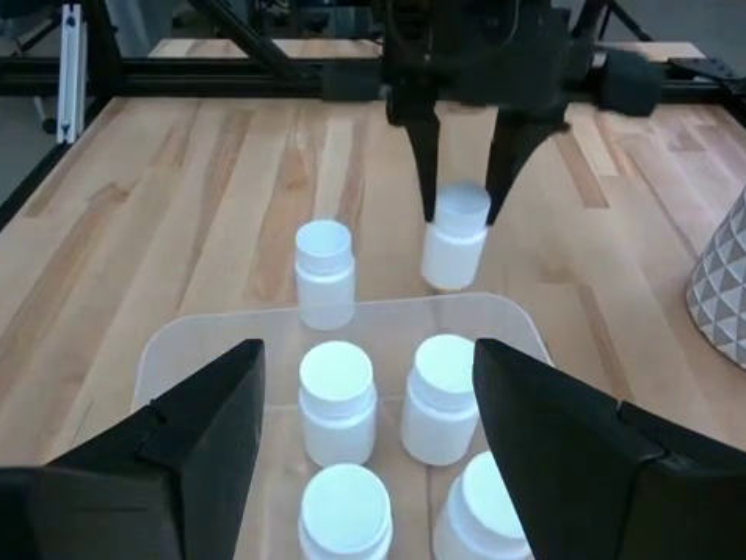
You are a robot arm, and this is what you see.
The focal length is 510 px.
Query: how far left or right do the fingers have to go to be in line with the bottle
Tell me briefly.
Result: For the bottle: 7 cm right.
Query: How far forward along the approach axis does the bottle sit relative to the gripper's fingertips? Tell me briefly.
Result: Looks like 23 cm.
